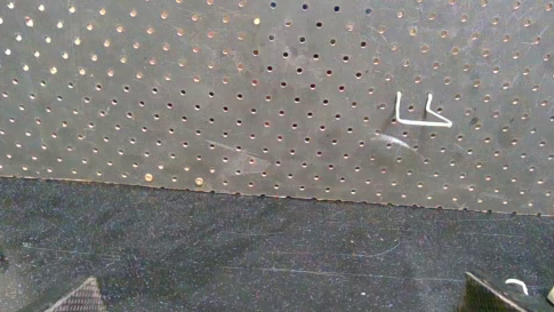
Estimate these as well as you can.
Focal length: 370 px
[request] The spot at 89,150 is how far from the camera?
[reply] 0.36 meters
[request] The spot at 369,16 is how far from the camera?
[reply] 0.30 meters
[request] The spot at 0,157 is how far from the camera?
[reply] 0.37 meters
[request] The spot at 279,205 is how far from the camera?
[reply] 0.37 meters
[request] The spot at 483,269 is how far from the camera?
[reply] 0.31 meters
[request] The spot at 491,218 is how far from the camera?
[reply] 0.37 meters
